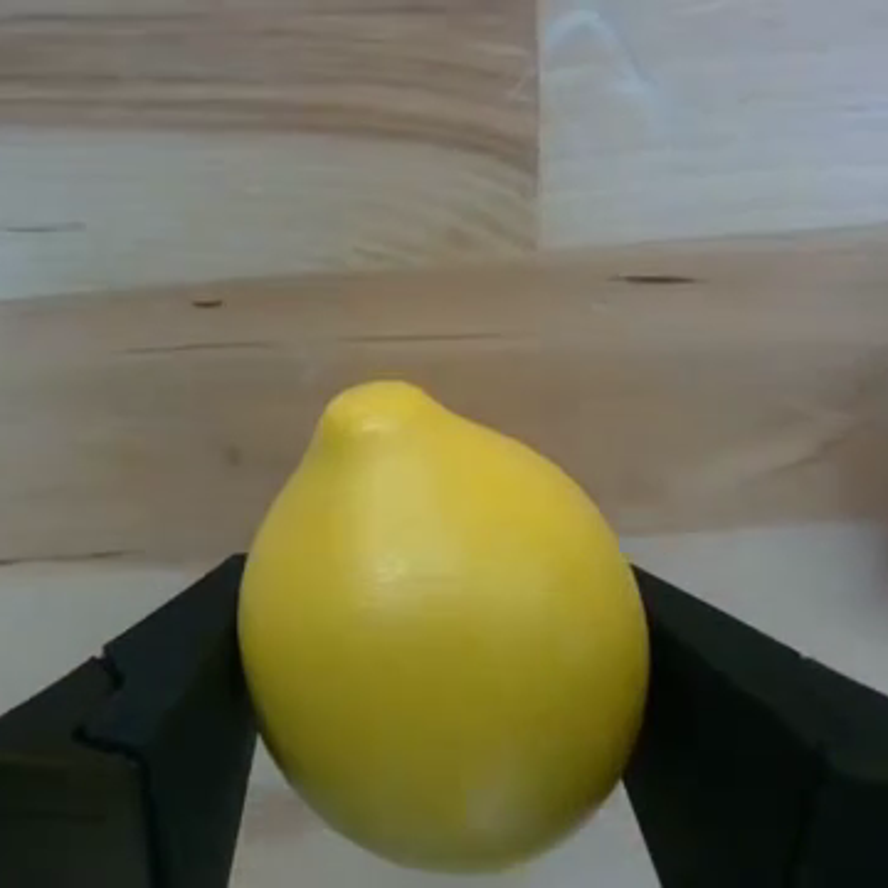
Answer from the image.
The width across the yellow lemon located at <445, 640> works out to 4.5cm.
